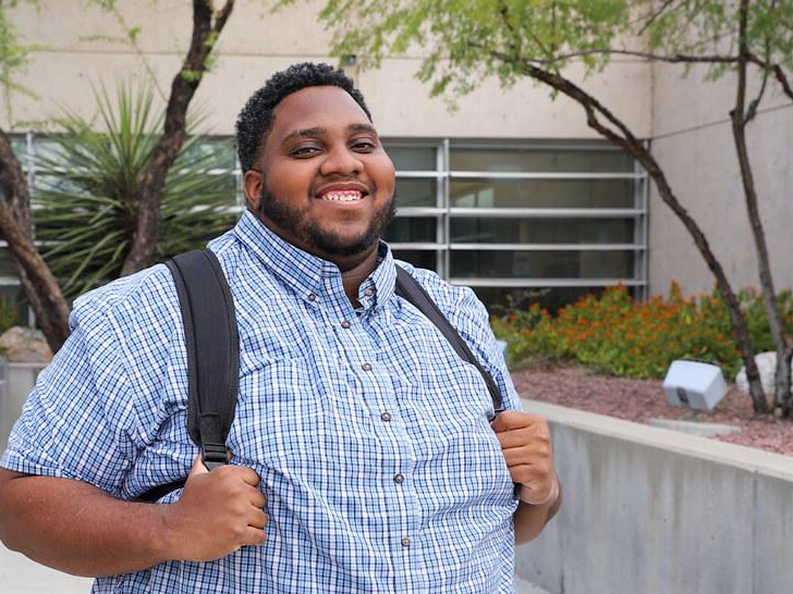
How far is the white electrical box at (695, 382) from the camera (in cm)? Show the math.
Edges: (662, 385), (728, 385)
True span ≈ 33.3 cm
Apparent span = 728 - 662 = 66 px
Focal length ≈ 1350 px
Depth = focal length × true span / apparent span = 1350 × 33.3 / 66 = 681.1 cm
